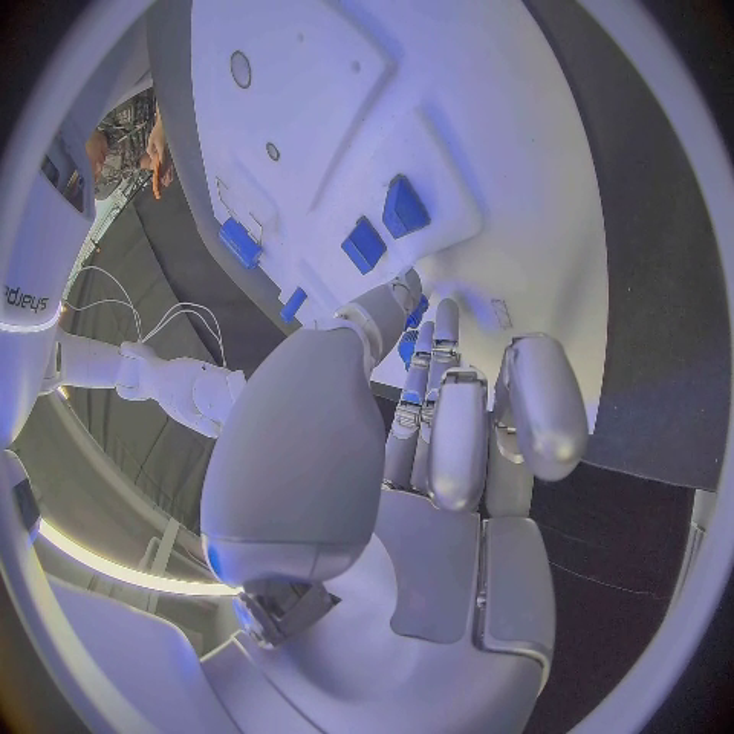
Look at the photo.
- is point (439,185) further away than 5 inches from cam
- No.
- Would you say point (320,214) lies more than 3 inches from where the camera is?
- Yes.
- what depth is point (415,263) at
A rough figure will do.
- I'd say 5 inches.
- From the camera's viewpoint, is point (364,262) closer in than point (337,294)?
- Yes.
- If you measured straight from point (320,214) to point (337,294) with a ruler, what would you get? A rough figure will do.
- 3 inches or so.
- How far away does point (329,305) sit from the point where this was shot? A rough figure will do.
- 10 inches, roughly.
